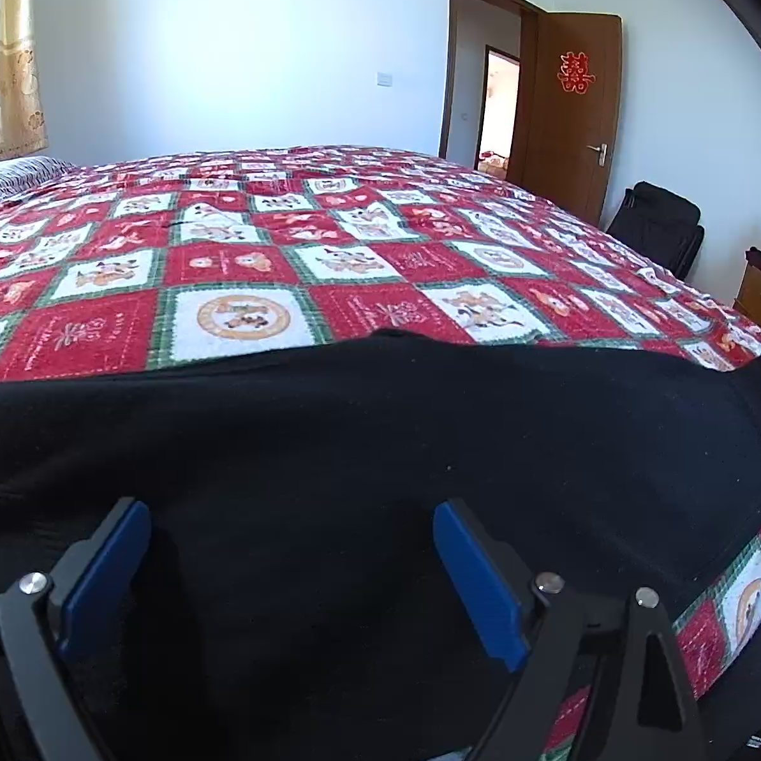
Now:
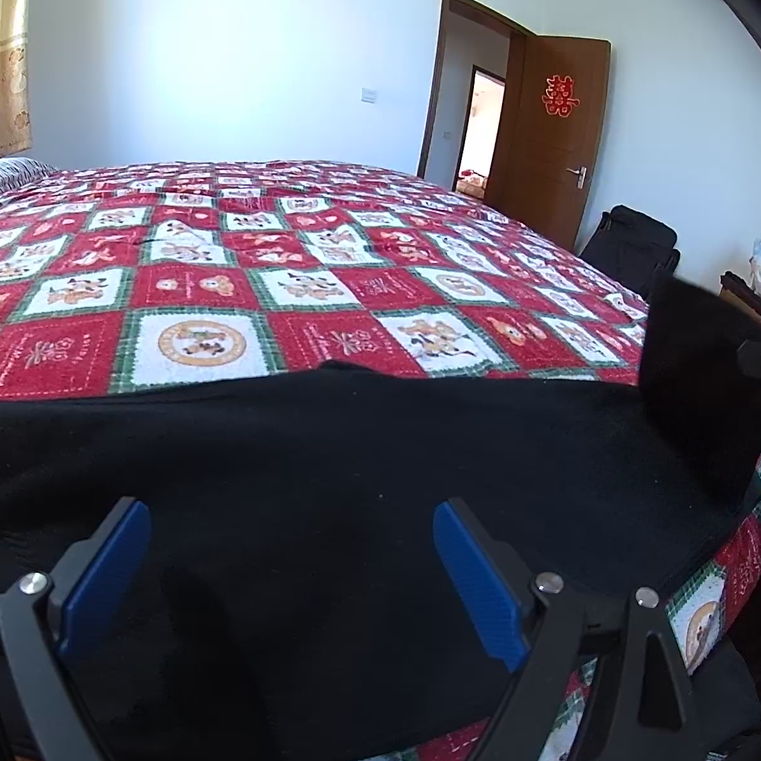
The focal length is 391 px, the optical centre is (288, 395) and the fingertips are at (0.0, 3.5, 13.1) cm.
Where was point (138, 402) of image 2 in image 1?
[178, 375]
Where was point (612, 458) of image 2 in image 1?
[666, 428]
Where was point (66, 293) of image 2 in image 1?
[94, 276]
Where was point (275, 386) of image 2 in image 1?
[322, 355]
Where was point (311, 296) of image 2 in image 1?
[351, 270]
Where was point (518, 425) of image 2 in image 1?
[576, 392]
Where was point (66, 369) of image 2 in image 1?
[99, 348]
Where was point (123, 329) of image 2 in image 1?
[158, 306]
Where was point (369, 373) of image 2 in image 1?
[422, 339]
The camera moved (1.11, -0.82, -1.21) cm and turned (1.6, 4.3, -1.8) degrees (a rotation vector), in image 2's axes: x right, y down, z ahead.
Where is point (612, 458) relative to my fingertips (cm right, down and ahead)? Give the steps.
Same point in image 1: (666, 428)
Lens distortion: too large to triangulate
Estimated depth ~ 17.3 cm
Right of the camera ~ 19.6 cm
Down from the camera ~ 3.8 cm
Offset = (right, down, depth) - fingertips = (19.6, 3.8, 17.3) - (0.0, 3.5, 13.1) = (19.6, 0.3, 4.2) cm
Between the fingers? no
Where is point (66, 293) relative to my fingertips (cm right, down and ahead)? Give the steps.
Same point in image 1: (94, 276)
Lens distortion: too large to triangulate
Estimated depth ~ 26.8 cm
Right of the camera ~ -17.7 cm
Down from the camera ~ -8.1 cm
Offset = (right, down, depth) - fingertips = (-17.7, -8.1, 26.8) - (0.0, 3.5, 13.1) = (-17.7, -11.6, 13.7) cm
Between the fingers? no
